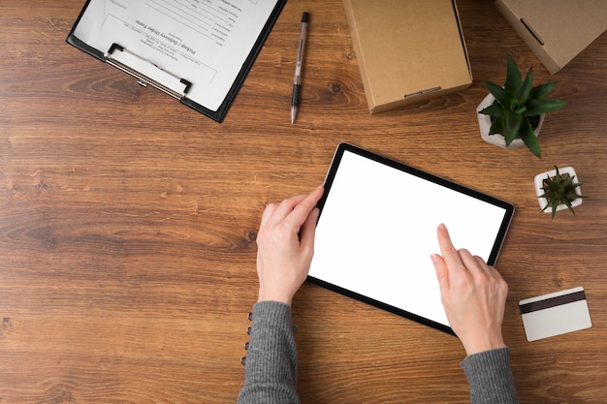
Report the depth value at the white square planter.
0.861 meters
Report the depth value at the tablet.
0.854 meters
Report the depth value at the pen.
0.877 meters
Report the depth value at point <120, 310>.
0.866 meters
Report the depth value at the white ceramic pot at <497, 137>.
0.840 meters
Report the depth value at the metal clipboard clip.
0.876 meters
